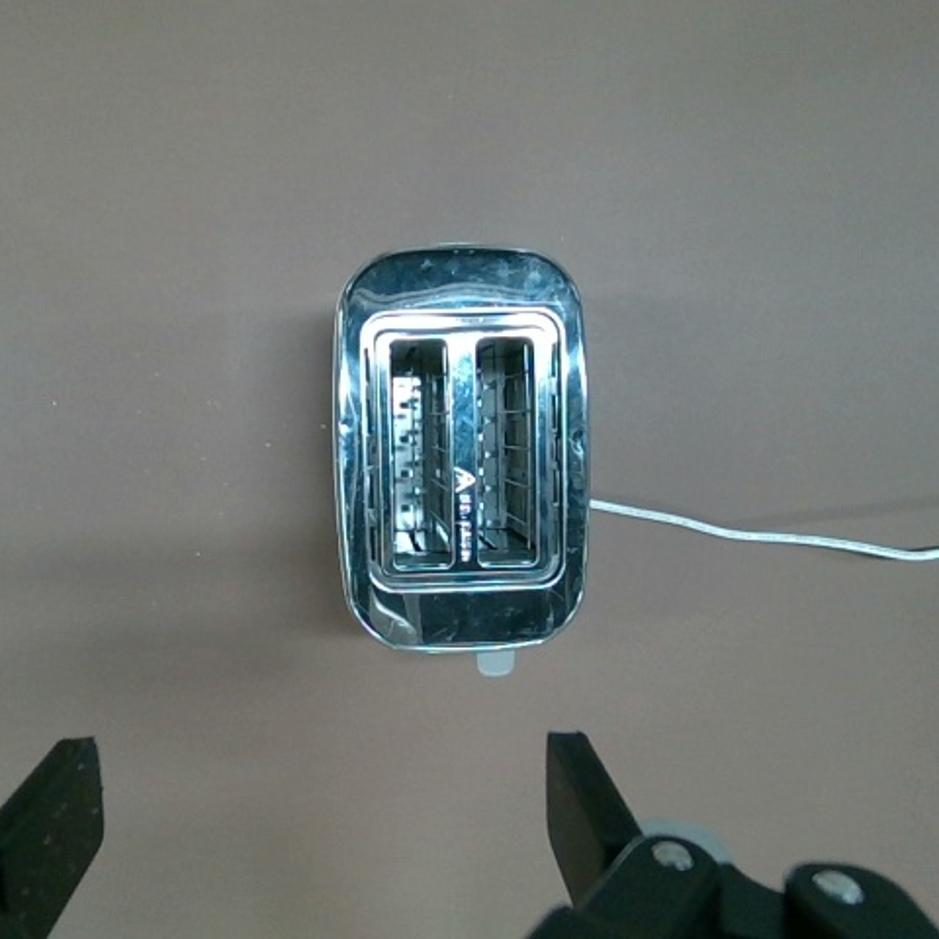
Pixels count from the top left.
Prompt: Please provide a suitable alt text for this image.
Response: A shiny metal two-slot toaster with a pale cord, viewed from above on a plain brownish-grey surface near dark gripper fingers.

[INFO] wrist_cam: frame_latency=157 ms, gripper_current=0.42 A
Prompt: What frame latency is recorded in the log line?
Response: 157 ms.

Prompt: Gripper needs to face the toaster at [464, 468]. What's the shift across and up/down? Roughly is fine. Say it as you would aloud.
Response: right: seven centimetres and up: three centimetres

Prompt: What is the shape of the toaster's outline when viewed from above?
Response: A rectangle with rounded corners.

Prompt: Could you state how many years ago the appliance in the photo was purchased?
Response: The photo cannot show that.

